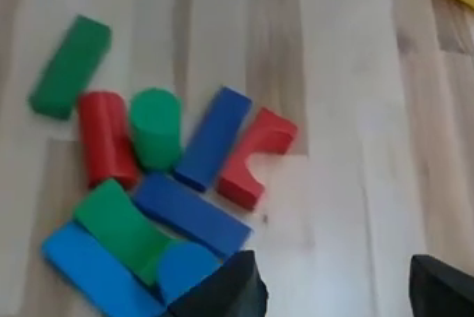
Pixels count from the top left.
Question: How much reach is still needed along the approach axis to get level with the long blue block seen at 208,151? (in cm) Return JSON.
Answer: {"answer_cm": 19.8}

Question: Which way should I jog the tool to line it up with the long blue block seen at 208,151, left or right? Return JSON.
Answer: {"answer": "left"}

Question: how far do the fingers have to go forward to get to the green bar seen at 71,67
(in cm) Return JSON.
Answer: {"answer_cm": 21.3}

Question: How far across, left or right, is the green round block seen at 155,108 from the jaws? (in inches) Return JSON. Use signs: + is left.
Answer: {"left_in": 3.6}

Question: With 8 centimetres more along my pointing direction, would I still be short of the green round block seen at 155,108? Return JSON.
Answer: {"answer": true}

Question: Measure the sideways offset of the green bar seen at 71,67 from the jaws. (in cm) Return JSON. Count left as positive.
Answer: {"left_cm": 16.1}

